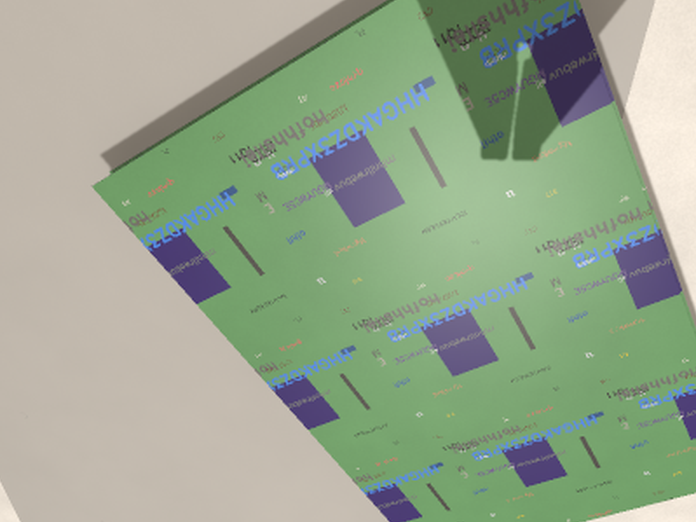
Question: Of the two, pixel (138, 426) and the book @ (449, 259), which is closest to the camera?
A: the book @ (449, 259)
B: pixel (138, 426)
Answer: A

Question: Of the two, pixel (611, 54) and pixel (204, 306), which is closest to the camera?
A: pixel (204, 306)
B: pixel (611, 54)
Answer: B

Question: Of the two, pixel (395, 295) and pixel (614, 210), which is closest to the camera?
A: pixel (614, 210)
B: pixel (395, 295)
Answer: A

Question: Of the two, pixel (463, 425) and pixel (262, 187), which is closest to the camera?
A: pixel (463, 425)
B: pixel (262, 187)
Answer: B

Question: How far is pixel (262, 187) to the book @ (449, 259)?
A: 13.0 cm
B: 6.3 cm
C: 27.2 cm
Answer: B

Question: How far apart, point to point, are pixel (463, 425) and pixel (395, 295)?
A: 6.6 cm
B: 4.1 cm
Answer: A

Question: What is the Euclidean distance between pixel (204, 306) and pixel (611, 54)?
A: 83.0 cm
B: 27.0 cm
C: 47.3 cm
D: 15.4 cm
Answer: D

